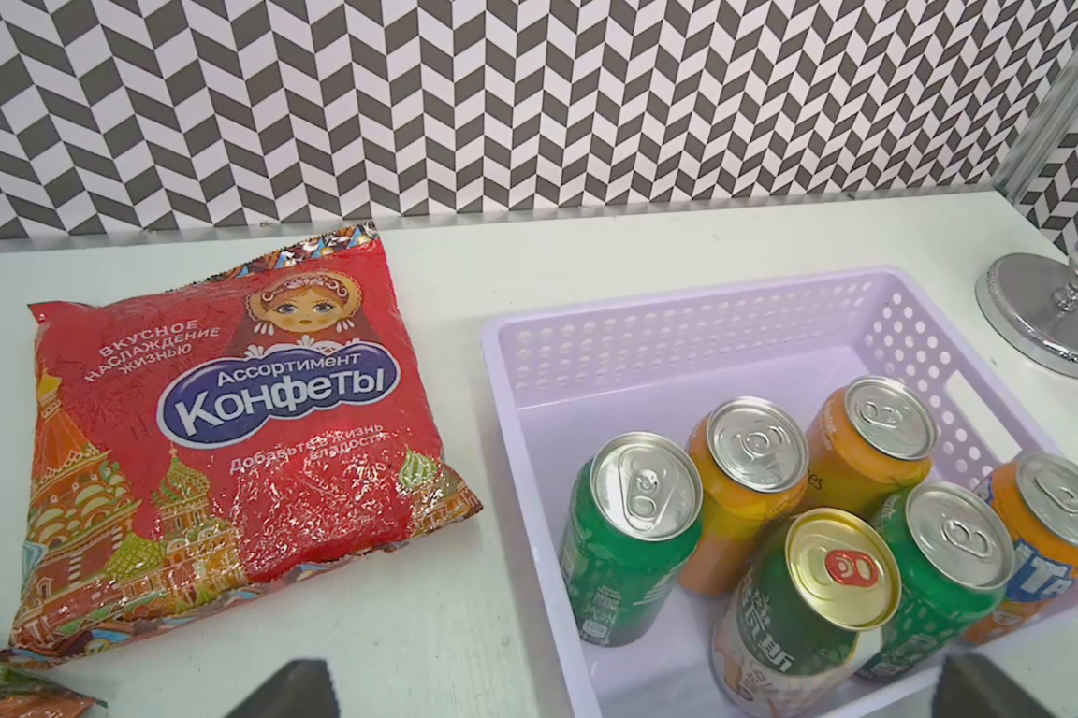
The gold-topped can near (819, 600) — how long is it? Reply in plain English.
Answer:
Lengthwise, the gold-topped can near (819, 600) comes in at around 0.117 meters.
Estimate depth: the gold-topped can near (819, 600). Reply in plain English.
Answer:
The distance from the camera to the gold-topped can near (819, 600) comes out to 0.284 meters.
